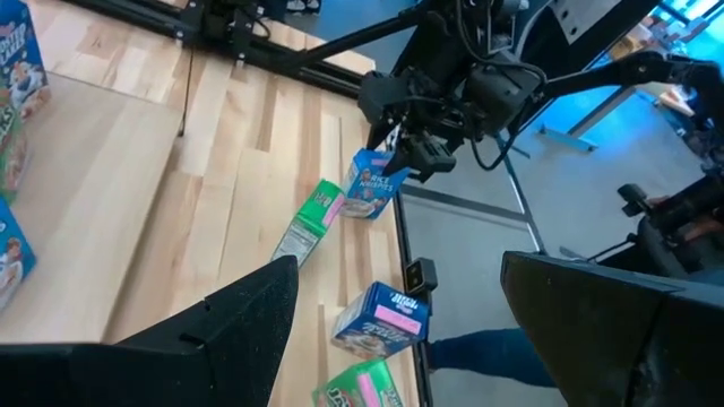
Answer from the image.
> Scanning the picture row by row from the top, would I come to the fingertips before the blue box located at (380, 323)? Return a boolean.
True.
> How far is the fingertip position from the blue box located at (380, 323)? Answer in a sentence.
The gap from the gripper tips to the blue box located at (380, 323) is around 31.9 cm.
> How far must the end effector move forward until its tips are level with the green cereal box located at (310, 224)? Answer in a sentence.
The axial distance from the jaws to the green cereal box located at (310, 224) is 29.2 cm.
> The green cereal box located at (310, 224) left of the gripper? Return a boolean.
True
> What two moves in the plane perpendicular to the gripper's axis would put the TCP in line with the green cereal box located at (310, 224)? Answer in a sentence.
The sideways and vertical offset from the gripper's axis to the green cereal box located at (310, 224) is 7.4 cm to the left and 10.7 cm down.
